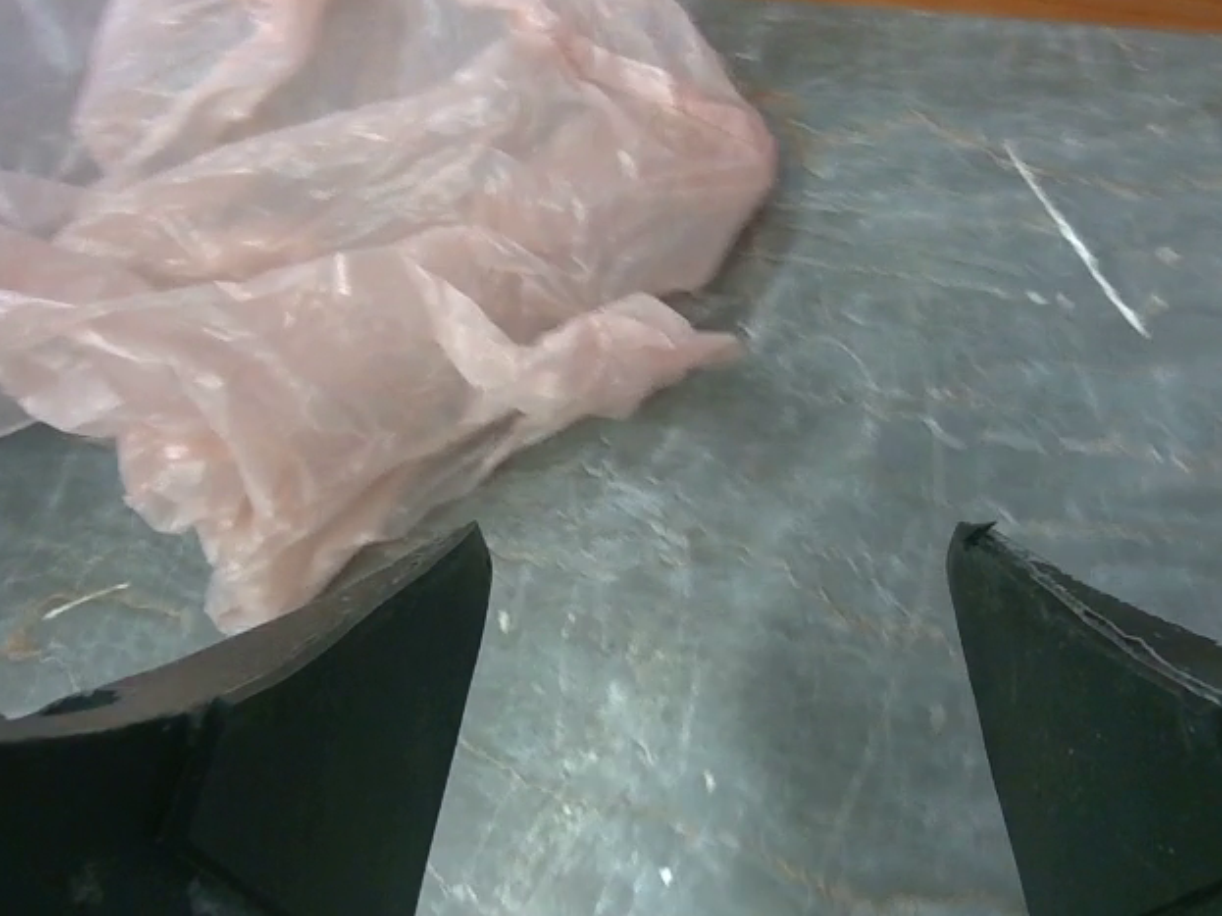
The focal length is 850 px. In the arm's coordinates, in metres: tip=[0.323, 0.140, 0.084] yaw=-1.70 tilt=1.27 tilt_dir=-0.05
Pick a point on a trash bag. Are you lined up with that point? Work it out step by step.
Trash bag: at (432, 165)
Where the gripper would land if it went straight down: (791, 616)
Error right in the image ≈ -0.071 m
Error up in the image ≈ 0.100 m
Image right, in the arm's axes = (cos(yaw), sin(yaw)) = (cos(-1.70), sin(-1.70)) = (-0.129, -0.992)
Image up, in the arm's axes = (-sin(yaw), cos(yaw)) = (0.992, -0.129)
Move = error right · image right + error up · image up = -0.071 · (-0.129, -0.992) + 0.100 · (0.992, -0.129) = (0.108, 0.058) m
Target = tip + move = (0.323, 0.140) + (0.108, 0.058) = (0.431, 0.198) m
Length of the move = √(0.108² + 0.058²) = 0.123 m
Lined up (within 0.02 m)? 0.123 ≥ 0.02, so no
